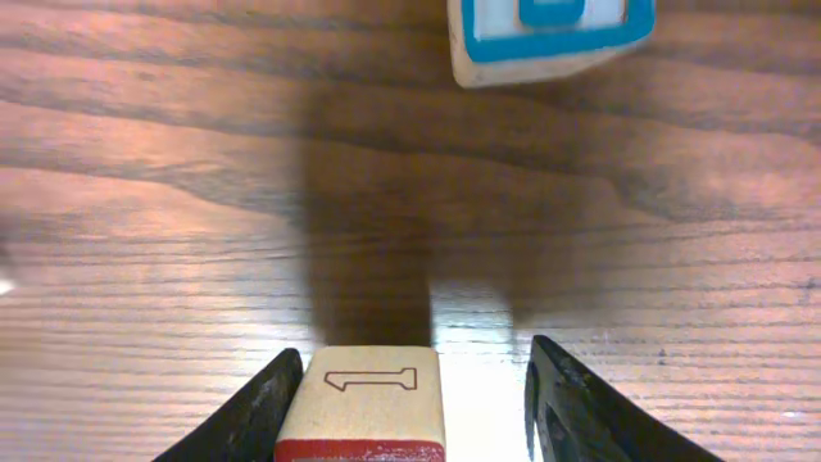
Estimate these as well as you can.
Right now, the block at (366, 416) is two centimetres from the gripper tips.
